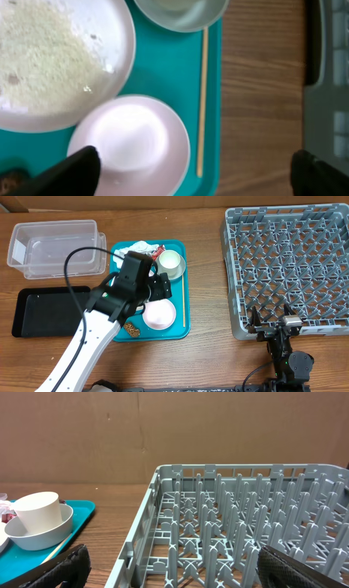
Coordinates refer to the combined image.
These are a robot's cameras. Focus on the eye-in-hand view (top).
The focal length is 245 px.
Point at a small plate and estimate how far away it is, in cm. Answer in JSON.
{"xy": [132, 148], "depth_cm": 27.4}
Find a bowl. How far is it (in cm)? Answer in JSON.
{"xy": [146, 9], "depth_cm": 26.0}
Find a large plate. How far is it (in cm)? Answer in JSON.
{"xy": [102, 5], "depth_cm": 27.4}
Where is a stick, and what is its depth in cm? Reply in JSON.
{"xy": [203, 100], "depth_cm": 31.8}
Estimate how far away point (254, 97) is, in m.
0.35
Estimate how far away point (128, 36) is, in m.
0.28
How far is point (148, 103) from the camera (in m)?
0.26
